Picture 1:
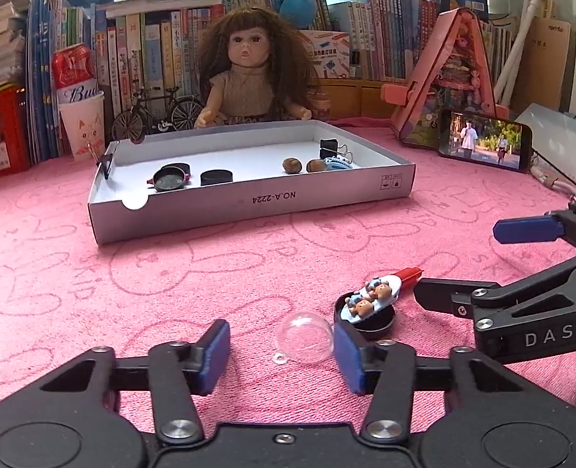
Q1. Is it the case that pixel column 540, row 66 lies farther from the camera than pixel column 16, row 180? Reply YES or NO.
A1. YES

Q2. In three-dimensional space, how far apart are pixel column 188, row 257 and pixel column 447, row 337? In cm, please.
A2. 17.6 centimetres

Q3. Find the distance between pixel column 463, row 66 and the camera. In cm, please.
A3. 47.5 centimetres

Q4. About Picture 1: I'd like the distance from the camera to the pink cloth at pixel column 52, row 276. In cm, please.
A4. 21.1 centimetres

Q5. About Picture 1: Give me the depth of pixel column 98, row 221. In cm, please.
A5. 23.7 centimetres

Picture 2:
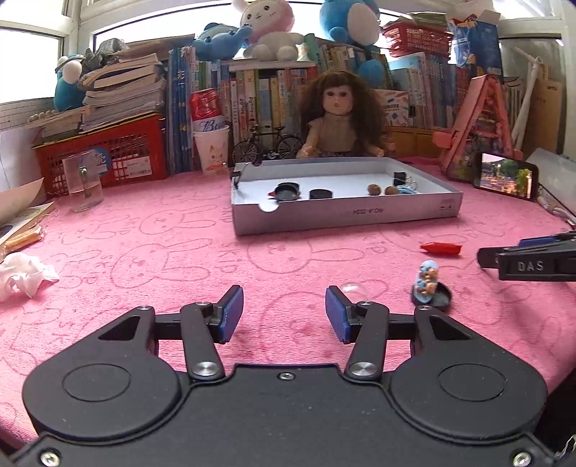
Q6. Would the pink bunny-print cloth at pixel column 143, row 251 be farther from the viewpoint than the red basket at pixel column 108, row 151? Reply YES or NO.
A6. NO

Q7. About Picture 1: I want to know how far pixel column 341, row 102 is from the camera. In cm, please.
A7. 65.3 centimetres

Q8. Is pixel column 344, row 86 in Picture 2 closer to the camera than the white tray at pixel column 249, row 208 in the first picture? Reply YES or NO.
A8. NO

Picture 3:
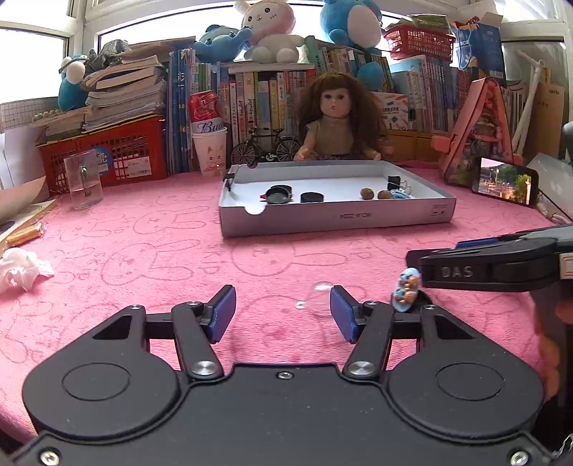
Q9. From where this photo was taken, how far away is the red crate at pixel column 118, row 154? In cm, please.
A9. 53.3 centimetres

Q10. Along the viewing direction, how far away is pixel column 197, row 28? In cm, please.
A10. 62.9 centimetres

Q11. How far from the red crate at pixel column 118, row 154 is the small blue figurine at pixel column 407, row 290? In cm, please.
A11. 64.0 centimetres

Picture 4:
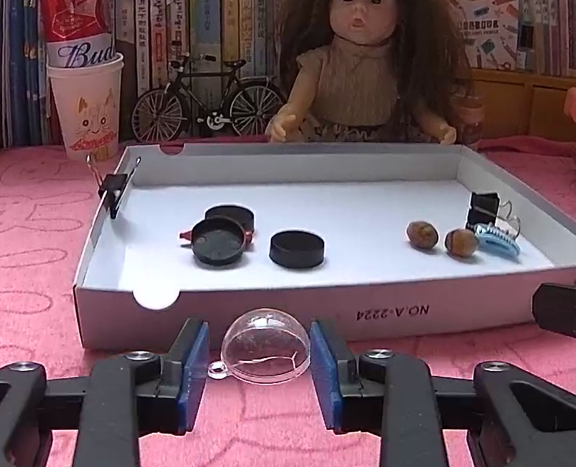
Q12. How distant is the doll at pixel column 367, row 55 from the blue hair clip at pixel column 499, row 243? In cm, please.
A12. 23.4 centimetres

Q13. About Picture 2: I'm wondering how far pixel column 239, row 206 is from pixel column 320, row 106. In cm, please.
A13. 36.9 centimetres

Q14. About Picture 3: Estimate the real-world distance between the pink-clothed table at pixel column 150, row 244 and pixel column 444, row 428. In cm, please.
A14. 30.5 centimetres

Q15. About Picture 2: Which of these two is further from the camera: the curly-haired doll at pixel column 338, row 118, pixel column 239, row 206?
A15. the curly-haired doll at pixel column 338, row 118

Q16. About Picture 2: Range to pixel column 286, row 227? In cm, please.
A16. 28.7 centimetres

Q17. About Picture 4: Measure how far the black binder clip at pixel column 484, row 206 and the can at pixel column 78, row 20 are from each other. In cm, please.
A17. 37.9 centimetres

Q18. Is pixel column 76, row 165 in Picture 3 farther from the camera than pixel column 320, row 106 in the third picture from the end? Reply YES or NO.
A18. NO

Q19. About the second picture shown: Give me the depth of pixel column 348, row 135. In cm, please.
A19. 53.8 centimetres

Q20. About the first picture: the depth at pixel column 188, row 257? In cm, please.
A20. 23.9 centimetres

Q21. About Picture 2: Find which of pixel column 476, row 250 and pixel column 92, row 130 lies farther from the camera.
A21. pixel column 92, row 130

